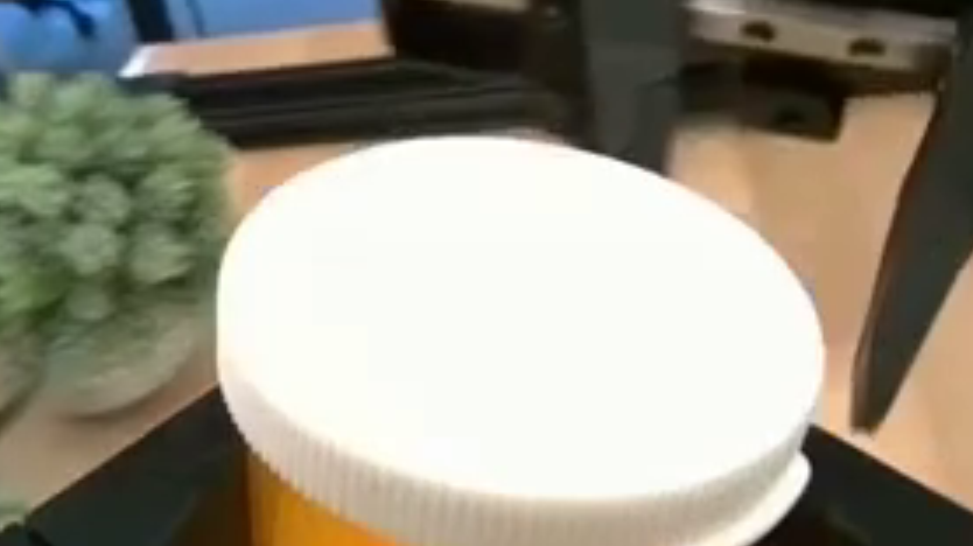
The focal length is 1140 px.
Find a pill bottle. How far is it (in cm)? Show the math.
Position in the image: (526, 355)
Opposite edges: (250, 497), (799, 497)
Span in the image = 799 - 250 = 549 px
Actual span ≈ 4.0 cm
Distance = focal length * actual span / span in the image = 1140 * 4.0 / 549 = 8.3 cm
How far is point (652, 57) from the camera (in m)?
0.20
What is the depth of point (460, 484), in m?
0.07
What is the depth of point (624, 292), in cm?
8.7
